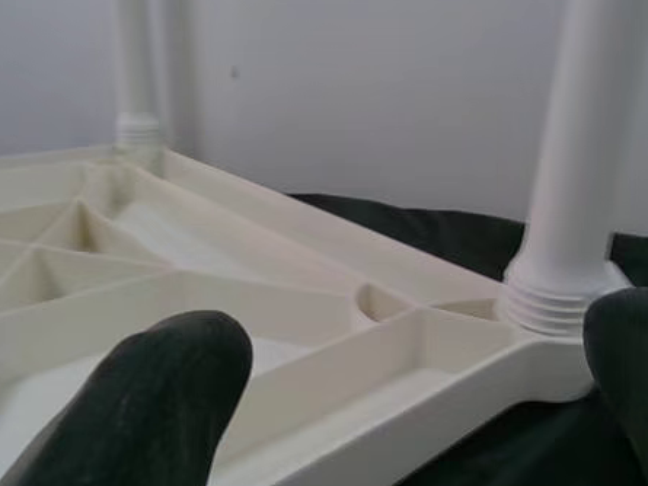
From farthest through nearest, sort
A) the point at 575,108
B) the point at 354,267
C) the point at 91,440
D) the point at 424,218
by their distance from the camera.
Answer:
1. the point at 424,218
2. the point at 354,267
3. the point at 575,108
4. the point at 91,440

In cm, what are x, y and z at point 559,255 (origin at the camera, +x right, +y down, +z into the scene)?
(10.6, 0.6, 25.8)

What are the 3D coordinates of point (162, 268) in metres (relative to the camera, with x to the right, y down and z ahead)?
(-0.090, 0.015, 0.338)

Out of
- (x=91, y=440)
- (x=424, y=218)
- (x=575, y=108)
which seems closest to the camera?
(x=91, y=440)

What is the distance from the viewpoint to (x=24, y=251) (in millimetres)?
341

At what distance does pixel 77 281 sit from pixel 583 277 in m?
0.267

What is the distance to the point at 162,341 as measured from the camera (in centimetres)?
8.1

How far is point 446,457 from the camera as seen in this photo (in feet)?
0.723

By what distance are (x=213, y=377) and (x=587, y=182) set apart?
0.211 metres

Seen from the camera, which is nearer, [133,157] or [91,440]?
[91,440]

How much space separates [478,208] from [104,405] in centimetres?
47.8

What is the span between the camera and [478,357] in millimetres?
268

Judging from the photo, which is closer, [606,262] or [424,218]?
[606,262]

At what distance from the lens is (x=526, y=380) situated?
0.251 m

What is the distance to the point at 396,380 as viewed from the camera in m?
0.274

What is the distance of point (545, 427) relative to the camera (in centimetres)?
23.2

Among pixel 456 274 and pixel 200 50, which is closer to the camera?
pixel 456 274

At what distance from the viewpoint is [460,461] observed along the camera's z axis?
0.216m

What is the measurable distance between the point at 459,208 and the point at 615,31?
30.1cm

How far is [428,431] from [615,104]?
0.152 metres

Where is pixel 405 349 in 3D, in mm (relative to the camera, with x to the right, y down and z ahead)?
(39, 51, 278)

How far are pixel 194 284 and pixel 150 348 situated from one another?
0.258 m

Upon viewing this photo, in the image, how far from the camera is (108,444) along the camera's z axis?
0.061 meters
